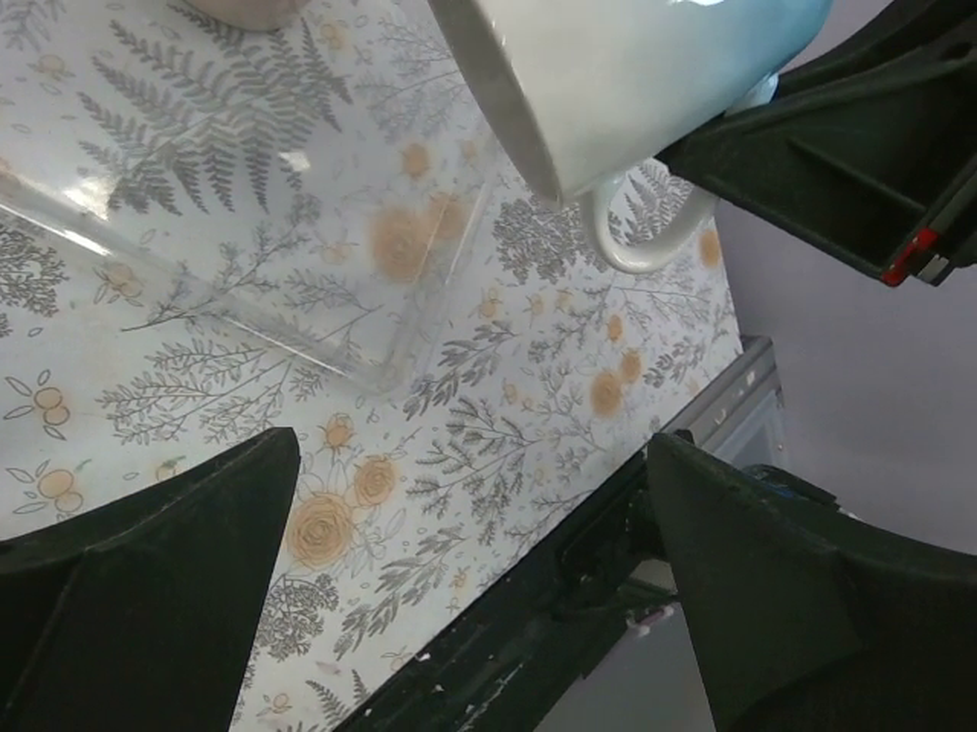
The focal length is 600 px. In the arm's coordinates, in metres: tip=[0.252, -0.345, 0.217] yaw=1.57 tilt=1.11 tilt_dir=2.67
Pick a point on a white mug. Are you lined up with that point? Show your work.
White mug: pixel (585, 84)
Where the gripper would land if lowered vertically: (209, 421)
Gap right in the picture ≈ 0.012 m
Gap up in the picture ≈ 0.086 m
Picture right, in the arm's axes = (cos(yaw), sin(yaw)) = (cos(1.57), sin(1.57)) = (0.001, 1.000)
Picture up, in the arm's axes = (-sin(yaw), cos(yaw)) = (-1.000, 0.001)
Move = gap right · picture right + gap up · picture up = 0.012 · (0.001, 1.000) + 0.086 · (-1.000, 0.001) = (-0.086, 0.012) m
Target = tip + move = (0.252, -0.345) + (-0.086, 0.012) = (0.166, -0.333) m
Distance to move = √((-0.086)² + 0.012²) = 0.087 m
Lined up (within 0.02 m)? 0.087 ≥ 0.02, so no
